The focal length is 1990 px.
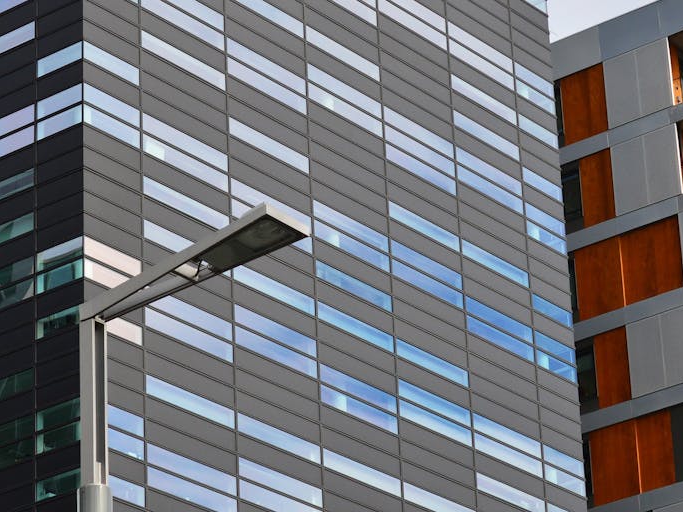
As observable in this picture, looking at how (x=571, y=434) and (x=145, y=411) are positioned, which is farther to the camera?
(x=571, y=434)

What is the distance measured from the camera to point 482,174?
237 feet

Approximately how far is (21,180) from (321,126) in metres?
11.5

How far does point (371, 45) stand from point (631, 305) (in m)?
15.3

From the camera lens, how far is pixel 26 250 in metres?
57.8

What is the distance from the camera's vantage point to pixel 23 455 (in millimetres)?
55461

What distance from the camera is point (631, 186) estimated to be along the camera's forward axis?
7824cm

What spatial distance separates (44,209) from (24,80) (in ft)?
14.8

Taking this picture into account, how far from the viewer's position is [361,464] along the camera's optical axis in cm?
6203

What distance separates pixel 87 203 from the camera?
57.2m

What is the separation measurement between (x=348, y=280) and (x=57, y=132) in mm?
11383

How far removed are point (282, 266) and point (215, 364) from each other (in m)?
4.96

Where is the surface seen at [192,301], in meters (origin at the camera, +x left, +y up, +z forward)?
(4.39, -1.34, 58.87)

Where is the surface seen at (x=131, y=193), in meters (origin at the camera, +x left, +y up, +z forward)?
(6.17, 1.84, 58.65)

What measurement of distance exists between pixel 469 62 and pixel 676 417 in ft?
49.9

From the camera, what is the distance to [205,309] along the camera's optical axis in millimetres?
59181

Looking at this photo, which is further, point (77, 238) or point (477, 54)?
point (477, 54)

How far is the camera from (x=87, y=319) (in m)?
24.6

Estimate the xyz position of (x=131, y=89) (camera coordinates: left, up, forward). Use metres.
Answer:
(6.30, 5.00, 59.93)

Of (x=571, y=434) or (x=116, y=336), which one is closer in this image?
(x=116, y=336)

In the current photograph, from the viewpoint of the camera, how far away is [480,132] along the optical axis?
73.0 meters
